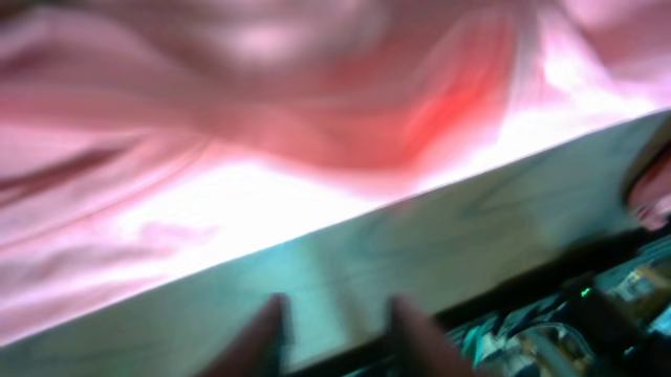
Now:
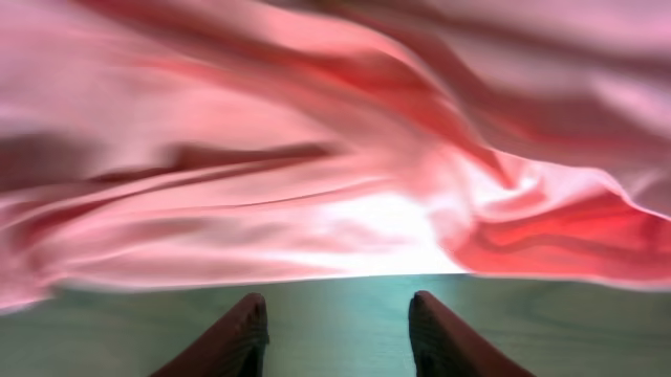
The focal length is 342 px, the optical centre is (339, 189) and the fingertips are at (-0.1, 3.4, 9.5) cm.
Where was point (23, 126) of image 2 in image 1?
out of view
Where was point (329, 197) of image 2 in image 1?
[121, 206]
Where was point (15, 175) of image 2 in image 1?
out of view
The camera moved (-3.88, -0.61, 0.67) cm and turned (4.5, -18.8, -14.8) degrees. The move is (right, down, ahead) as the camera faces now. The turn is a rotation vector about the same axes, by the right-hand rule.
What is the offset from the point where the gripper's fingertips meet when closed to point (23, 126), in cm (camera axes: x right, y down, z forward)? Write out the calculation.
Match in image 1: out of view, so can't triangulate
Depth ≈ 15.4 cm
Right of the camera ≈ -14.4 cm
Down from the camera ≈ -2.9 cm
Offset = (right, down, depth) − fingertips = (-14.4, -2.9, 15.4) − (-0.1, 3.4, 9.5) = (-14.3, -6.3, 5.9) cm
Would closing now pinch that exact spot? no
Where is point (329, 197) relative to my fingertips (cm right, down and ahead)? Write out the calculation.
Match in image 1: (121, 206)
Lens distortion: small
Corrected for the turn = (121, 206) rotated by (-4.5, 18.8, 14.8) degrees = (254, 193)
Shift in x = 254 − 329 = -75 px
Pixels from centre = 254 − 339 = -85 px
Depth = (focal length × move right − pixels from centre × move ahead) ÷ shift = (342 × (-3.88) − (-85) × 0.67) ÷ (-75) = (-1326.96 − (-56.95)) ÷ (-75) = -1270.01 ÷ (-75) = 16.9 cm
Right of the camera = (x − centre x) × depth ÷ focal length = (329 − 339) × 16.9 ÷ 342 = -0.5 cm
Down from the camera = (y − centre y) × depth ÷ focal length = (197 − 189) × 16.9 ÷ 342 = 0.4 cm
Offset = (right, down, depth) − fingertips = (-0.5, 0.4, 16.9) − (-0.1, 3.4, 9.5) = (-0.4, -3.0, 7.4) cm
Would closing now pinch that exact spot? no
